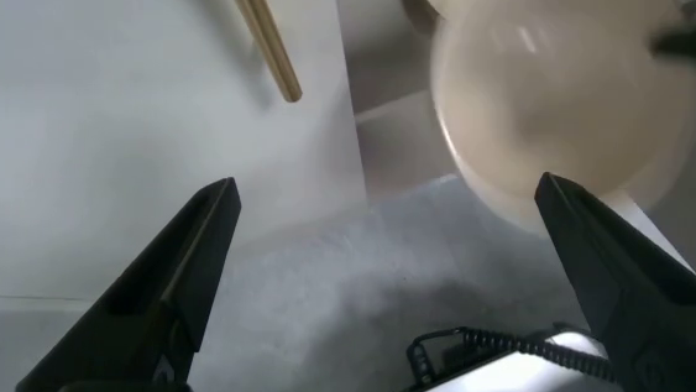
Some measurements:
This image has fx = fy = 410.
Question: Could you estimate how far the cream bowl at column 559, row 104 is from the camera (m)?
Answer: 0.256 m

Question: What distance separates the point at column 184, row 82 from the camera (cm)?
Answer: 23.6 cm

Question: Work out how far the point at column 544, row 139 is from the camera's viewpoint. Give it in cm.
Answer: 25.0 cm

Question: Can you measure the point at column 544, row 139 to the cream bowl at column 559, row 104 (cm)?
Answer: 2.7 cm

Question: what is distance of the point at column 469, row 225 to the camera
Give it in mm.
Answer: 761 mm

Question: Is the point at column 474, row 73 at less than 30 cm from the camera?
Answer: yes

